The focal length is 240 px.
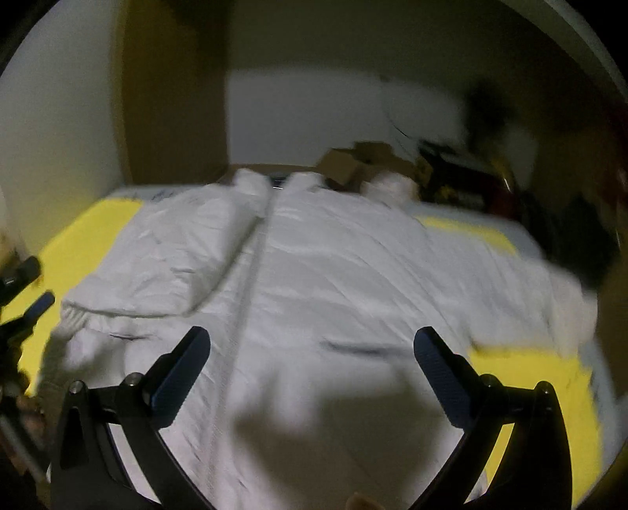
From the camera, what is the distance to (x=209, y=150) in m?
1.474

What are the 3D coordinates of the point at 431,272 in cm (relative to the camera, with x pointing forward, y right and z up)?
(32.5, 17.2, -1.7)

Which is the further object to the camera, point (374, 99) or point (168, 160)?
point (374, 99)

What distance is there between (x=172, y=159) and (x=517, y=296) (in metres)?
1.457

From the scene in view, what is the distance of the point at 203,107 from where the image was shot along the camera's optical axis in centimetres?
122.4

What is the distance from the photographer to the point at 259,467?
0.433ft

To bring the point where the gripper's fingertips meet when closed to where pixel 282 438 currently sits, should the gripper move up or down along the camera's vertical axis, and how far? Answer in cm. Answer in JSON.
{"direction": "down", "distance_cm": 10.3}

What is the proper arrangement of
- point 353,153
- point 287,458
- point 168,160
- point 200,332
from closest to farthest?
point 200,332
point 287,458
point 168,160
point 353,153

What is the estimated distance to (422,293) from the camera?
0.288 m

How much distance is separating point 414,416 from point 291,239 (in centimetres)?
29.7

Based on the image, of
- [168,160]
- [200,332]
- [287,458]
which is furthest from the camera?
[168,160]

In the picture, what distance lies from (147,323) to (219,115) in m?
1.798

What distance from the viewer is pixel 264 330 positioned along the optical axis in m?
0.237

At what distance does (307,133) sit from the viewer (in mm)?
1658

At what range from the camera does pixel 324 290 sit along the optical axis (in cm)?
28.7

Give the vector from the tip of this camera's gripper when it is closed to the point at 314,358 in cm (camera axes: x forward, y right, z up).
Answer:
(7.5, 0.0, -5.0)

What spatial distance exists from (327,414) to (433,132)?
194.1 centimetres

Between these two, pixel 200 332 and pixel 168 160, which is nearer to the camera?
pixel 200 332

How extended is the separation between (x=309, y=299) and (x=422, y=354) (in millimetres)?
185

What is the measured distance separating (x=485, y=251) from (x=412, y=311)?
0.789 ft

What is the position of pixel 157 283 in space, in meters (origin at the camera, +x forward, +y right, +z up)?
(0.276, -0.206, -0.030)

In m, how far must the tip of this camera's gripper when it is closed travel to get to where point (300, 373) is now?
0.089

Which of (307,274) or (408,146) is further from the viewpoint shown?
(408,146)

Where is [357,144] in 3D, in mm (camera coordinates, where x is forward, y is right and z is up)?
(1468, 296, 774)

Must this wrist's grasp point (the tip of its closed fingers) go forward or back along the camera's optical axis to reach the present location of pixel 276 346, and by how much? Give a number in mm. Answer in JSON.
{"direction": "forward", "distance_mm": 90}

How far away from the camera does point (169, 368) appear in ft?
0.232

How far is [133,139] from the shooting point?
0.707 m
